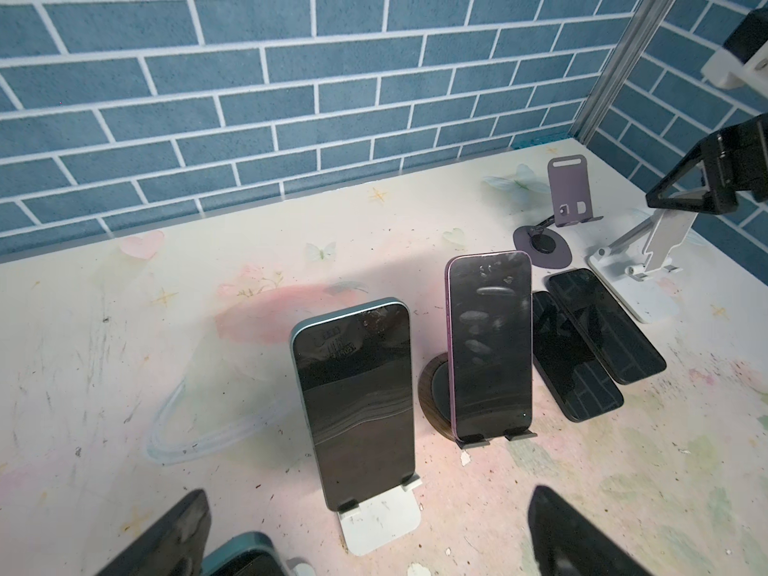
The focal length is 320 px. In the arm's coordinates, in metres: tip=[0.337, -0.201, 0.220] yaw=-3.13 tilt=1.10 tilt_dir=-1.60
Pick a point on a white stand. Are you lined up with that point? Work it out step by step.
White stand: at (379, 521)
Spot straight below the gripper: (344, 535)
Offset right in the image ≈ 0.027 m
Offset up in the image ≈ 0.009 m
Image right, in the arm's axes = (cos(yaw), sin(yaw)) = (cos(-3.13), sin(-3.13)) = (-1.000, -0.012)
Image up, in the arm's axes = (-sin(yaw), cos(yaw)) = (0.012, -1.000)
Move = offset right × image right + offset up × image up = 0.027 × (-1.000, -0.012) + 0.009 × (0.012, -1.000) = (-0.027, -0.009) m
New position = tip + move = (0.337, -0.201) + (-0.027, -0.009) = (0.310, -0.210) m
Distance to move = √((-0.027)² + (-0.009)²) = 0.028 m
Lined up (within 0.02 m)? 0.028 ≥ 0.02, so no
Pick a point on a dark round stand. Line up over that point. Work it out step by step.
Dark round stand: at (434, 394)
Spot straight below the gripper: (344, 535)
Offset right in the image ≈ 0.083 m
Offset up in the image ≈ 0.109 m
Image right, in the arm's axes = (cos(yaw), sin(yaw)) = (cos(-3.13), sin(-3.13)) = (-1.000, -0.012)
Image up, in the arm's axes = (-sin(yaw), cos(yaw)) = (0.012, -1.000)
Move = offset right × image right + offset up × image up = 0.083 × (-1.000, -0.012) + 0.109 × (0.012, -1.000) = (-0.082, -0.110) m
New position = tip + move = (0.337, -0.201) + (-0.082, -0.110) = (0.255, -0.311) m
Distance to move = √((-0.082)² + (-0.110)²) = 0.137 m
Lined up before the move (within 0.02 m)? 0.137 ≥ 0.02, so no
